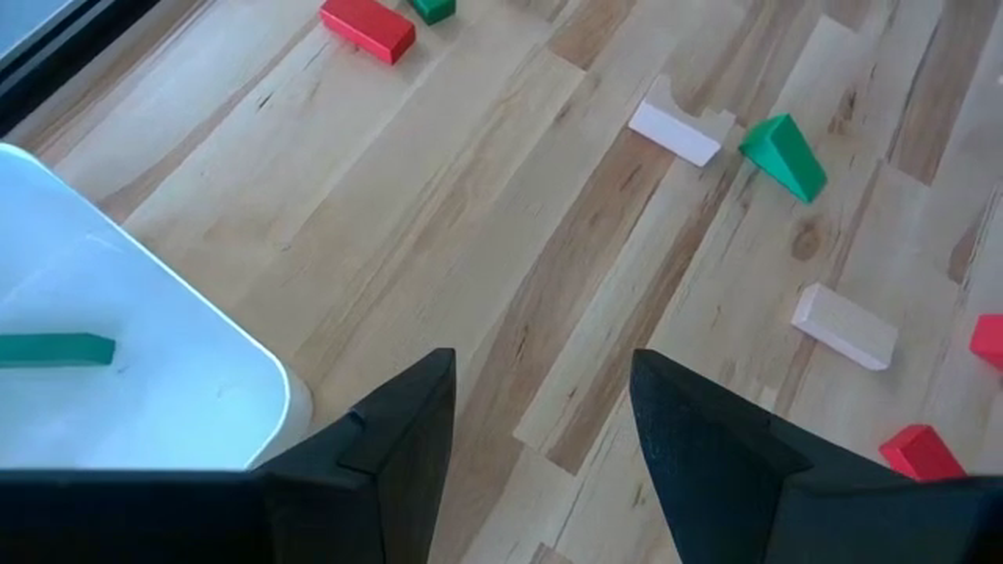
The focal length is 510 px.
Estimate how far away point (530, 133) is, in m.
0.35
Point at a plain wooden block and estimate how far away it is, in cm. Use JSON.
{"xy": [834, 320], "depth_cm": 32.5}
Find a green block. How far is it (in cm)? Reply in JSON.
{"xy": [774, 148], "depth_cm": 35.1}
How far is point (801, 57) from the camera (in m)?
0.40
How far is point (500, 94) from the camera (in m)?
0.36
